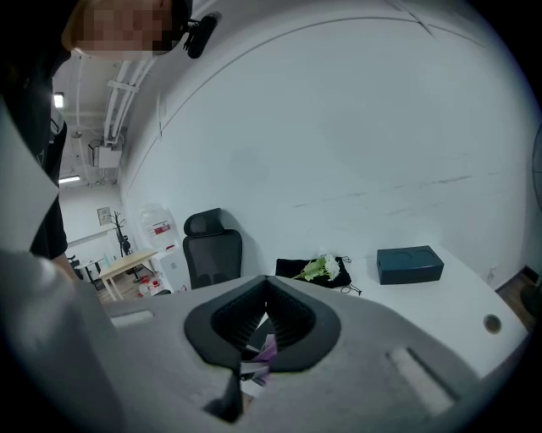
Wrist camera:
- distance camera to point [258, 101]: 22.7 inches
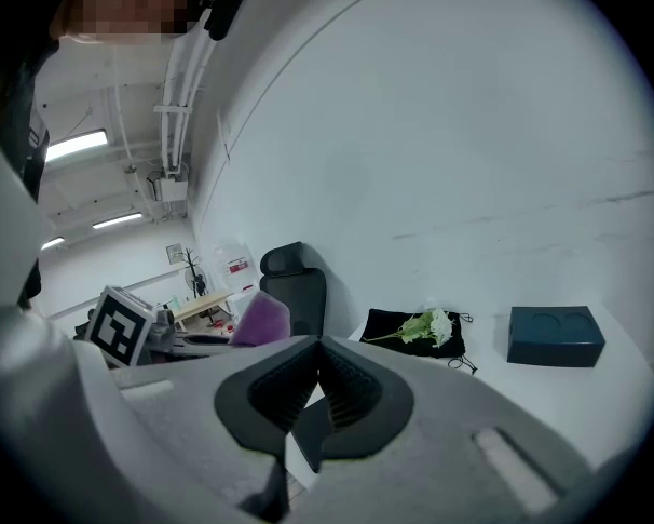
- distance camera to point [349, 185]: 23.7 inches
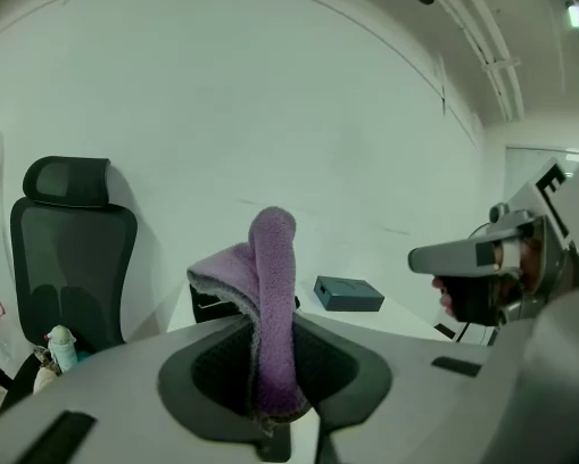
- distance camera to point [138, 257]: 18.4 inches
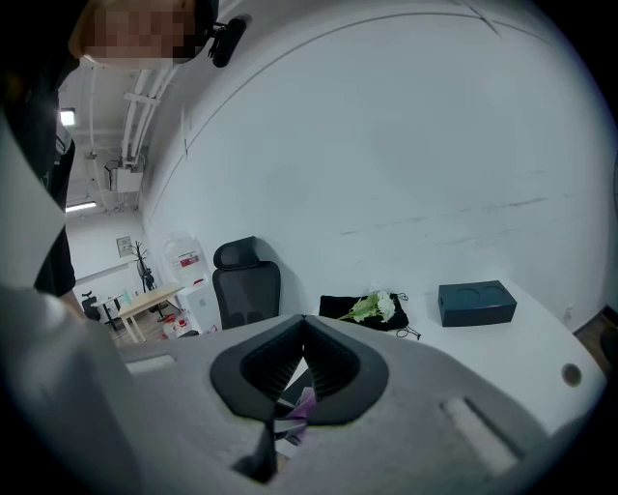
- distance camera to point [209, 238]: 42.3 inches
